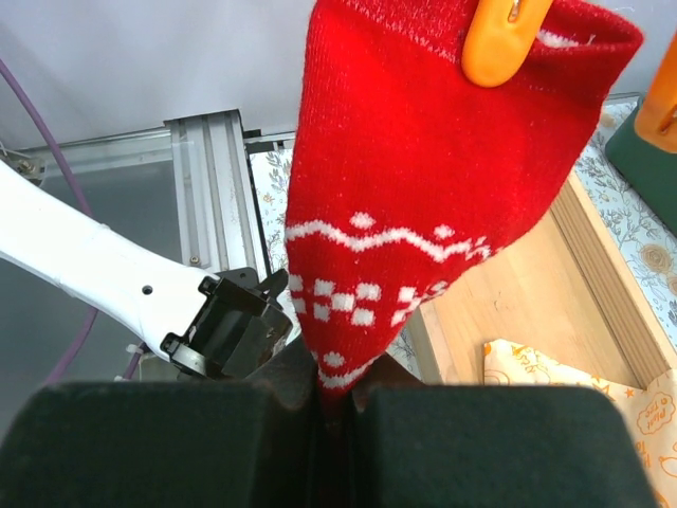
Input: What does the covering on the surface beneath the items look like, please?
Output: White with a floral and leaf pattern
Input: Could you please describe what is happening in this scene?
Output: A dark gripper is holding the narrow end of a red knitted sock with a white pattern, and an orange clothespin is clipped near the sock's other end. Behind it are a light wooden tray or box with some orange-printed paper, a floral-patterned surface, and a white robot arm on the left. Part of a second orange clip and a dark green object can be seen at the right.
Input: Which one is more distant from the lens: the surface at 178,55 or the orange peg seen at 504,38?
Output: The surface at 178,55
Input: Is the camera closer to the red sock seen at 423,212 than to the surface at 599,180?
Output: Yes
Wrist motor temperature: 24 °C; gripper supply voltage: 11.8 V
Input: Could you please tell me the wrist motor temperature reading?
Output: 24 °C
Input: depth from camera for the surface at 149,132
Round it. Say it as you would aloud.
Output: Twenty-one inches
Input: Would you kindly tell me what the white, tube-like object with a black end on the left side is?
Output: It appears to be part of a white robot arm.
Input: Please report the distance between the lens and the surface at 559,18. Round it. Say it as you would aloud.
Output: Three inches
